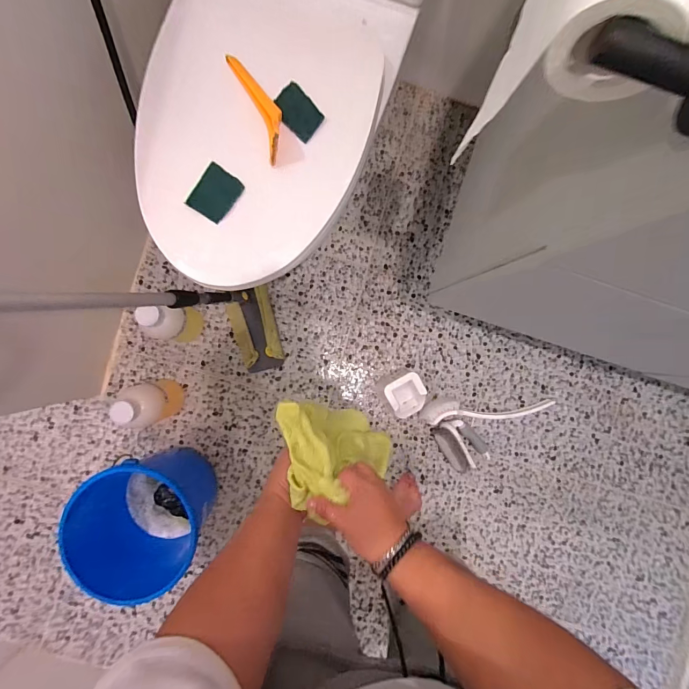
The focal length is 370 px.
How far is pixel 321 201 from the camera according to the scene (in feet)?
1.86

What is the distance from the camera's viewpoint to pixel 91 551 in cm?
72.9

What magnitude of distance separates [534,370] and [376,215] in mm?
615

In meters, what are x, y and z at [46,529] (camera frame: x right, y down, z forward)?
(-0.772, 0.480, 0.948)

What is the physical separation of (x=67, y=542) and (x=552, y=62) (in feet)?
3.29

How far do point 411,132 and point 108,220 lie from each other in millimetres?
851

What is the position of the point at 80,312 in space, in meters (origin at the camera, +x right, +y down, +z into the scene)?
(-0.603, -0.074, 0.832)

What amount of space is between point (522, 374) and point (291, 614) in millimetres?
816

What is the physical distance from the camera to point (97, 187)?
36.37 inches

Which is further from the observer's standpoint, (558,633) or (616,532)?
(616,532)

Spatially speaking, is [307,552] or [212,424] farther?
[212,424]

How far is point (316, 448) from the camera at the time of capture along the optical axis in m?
0.43

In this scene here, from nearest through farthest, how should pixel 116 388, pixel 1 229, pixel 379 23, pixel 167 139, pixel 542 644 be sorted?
1. pixel 542 644
2. pixel 167 139
3. pixel 379 23
4. pixel 1 229
5. pixel 116 388

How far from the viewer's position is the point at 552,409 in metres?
1.02

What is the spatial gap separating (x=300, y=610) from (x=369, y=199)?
0.93 m

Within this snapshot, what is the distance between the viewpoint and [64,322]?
31.58 inches

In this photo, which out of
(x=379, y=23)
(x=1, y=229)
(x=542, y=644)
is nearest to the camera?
(x=542, y=644)

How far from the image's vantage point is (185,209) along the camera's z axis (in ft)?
1.75

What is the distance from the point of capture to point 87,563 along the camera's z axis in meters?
0.72

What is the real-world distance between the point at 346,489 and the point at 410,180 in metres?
0.90

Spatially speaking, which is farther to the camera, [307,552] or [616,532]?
[616,532]

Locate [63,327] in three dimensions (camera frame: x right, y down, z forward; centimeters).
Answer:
(-61.8, -3.8, 80.1)

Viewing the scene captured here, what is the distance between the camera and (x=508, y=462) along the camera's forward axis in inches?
39.66
